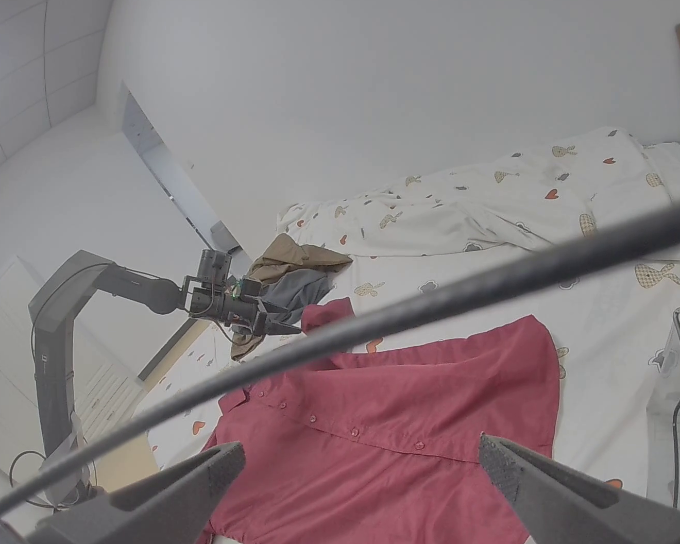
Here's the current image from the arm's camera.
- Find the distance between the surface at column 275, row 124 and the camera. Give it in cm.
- About 144 cm from the camera.
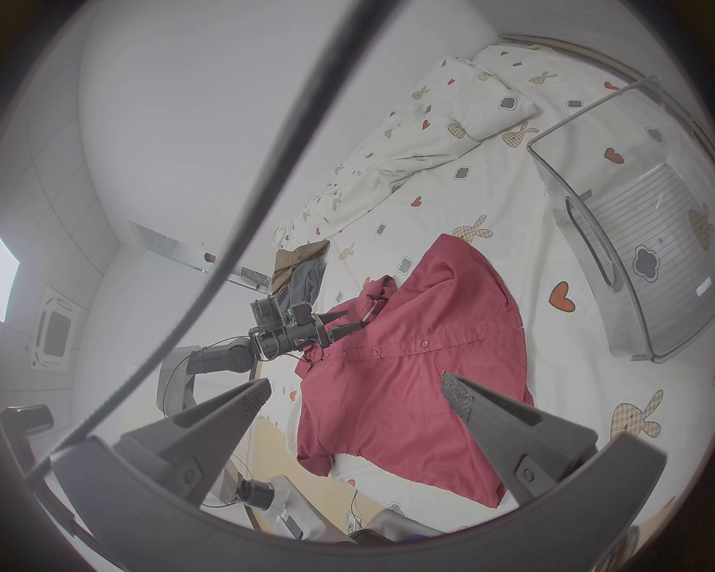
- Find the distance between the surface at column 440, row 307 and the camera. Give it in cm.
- About 30 cm from the camera.
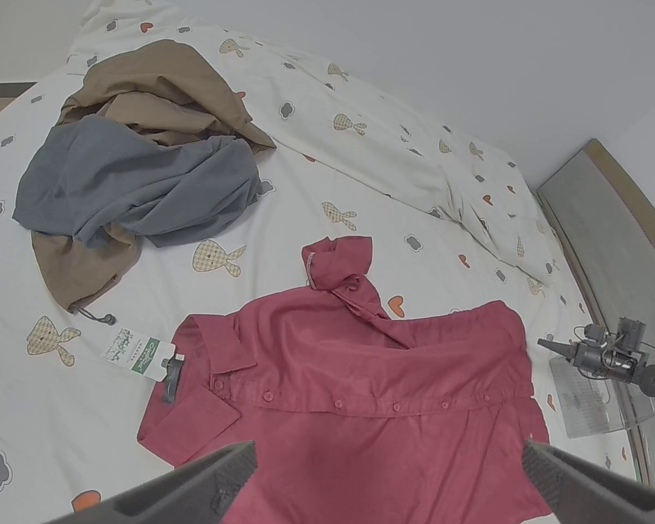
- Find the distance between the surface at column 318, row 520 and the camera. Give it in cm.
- About 24 cm from the camera.
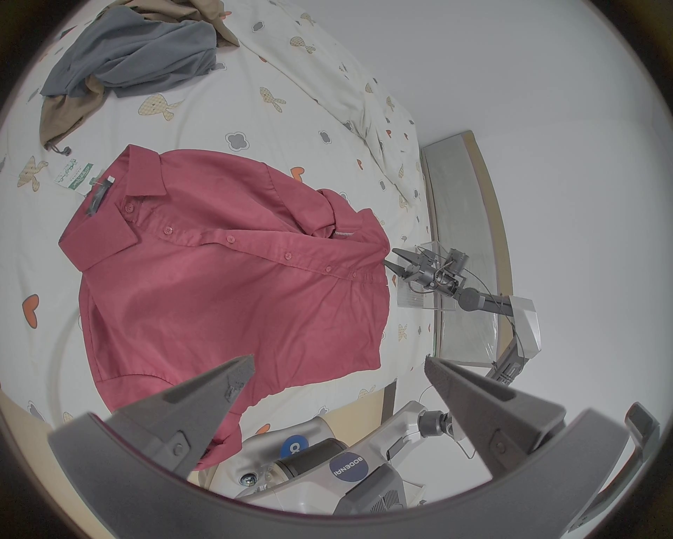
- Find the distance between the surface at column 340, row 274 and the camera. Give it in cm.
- About 41 cm from the camera.
